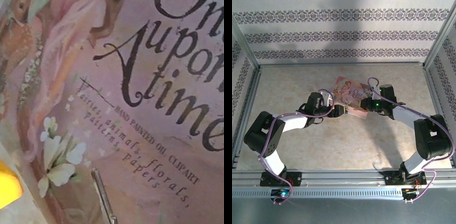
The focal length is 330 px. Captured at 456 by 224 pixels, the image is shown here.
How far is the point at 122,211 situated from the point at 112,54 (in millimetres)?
62

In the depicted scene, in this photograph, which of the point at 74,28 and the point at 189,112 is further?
the point at 74,28

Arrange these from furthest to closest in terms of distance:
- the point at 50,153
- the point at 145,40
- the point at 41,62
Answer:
the point at 41,62, the point at 50,153, the point at 145,40

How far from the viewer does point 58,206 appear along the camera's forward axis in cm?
13.5

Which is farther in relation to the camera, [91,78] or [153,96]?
[91,78]

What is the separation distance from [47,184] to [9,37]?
10.1 cm

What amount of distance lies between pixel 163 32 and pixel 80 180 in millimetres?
64

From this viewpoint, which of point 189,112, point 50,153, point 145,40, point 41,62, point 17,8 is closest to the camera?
point 189,112

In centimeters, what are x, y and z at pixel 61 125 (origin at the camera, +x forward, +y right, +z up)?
(14.8, -2.2, -0.6)

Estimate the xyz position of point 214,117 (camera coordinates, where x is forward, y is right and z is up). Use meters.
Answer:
(0.096, 0.030, -0.002)

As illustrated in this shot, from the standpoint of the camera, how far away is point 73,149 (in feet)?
0.45

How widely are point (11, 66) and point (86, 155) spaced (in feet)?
0.29

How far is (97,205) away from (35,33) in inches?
4.14

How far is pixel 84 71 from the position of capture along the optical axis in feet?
0.48

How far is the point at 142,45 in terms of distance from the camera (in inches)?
4.91

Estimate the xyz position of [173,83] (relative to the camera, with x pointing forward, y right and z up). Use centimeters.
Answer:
(11.0, 2.0, 0.9)

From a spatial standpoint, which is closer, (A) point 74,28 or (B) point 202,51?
(B) point 202,51

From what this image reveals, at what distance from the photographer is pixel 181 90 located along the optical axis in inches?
4.20

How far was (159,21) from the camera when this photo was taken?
0.397ft

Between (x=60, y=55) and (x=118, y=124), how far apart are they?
57 mm

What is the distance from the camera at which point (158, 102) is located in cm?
11.2

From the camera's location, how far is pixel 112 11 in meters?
0.14

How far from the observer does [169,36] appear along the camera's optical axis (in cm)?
11.6
